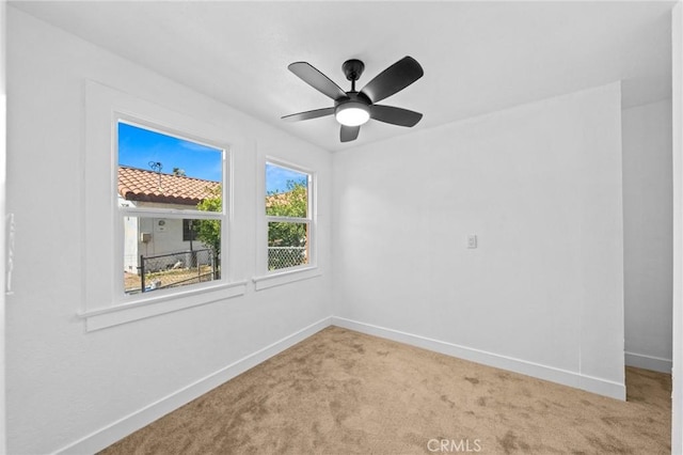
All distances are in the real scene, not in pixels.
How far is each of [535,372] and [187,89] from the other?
376 centimetres

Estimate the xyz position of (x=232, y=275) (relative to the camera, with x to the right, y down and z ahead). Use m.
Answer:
(-0.99, 0.43, 2.49)

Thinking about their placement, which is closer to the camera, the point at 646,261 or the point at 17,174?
the point at 17,174

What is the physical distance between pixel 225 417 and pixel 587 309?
2896mm

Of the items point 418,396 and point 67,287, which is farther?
point 418,396

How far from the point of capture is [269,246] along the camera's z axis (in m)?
2.96

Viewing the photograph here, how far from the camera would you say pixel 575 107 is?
226cm

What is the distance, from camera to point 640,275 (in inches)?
101

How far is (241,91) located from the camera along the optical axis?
2.22 metres

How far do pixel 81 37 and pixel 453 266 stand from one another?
3336 mm

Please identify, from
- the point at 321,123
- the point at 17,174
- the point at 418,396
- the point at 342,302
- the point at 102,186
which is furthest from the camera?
the point at 342,302

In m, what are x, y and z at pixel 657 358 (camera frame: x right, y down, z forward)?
(2.85, 1.18, 2.48)

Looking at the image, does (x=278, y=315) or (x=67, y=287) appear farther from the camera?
(x=278, y=315)

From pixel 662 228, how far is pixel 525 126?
1.53 metres

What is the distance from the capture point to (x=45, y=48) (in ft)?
4.92

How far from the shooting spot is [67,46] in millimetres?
1576

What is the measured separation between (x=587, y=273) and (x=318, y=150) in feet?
9.81

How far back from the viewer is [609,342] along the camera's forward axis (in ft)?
7.01

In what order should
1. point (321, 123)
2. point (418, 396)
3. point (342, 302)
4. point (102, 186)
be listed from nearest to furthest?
point (102, 186), point (418, 396), point (321, 123), point (342, 302)

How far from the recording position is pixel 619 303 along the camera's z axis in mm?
2104

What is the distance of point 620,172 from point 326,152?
9.51 feet

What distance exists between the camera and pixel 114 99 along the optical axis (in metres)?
1.75

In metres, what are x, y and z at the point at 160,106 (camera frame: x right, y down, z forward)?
(-1.31, -0.88, 1.99)
